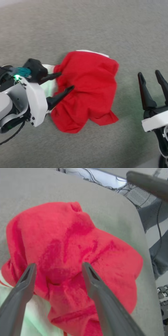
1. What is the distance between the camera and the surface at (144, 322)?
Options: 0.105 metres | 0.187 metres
0.187 metres
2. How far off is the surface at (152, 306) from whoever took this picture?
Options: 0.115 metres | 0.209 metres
0.209 metres
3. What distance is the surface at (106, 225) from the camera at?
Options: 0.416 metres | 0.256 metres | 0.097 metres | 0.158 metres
0.256 metres
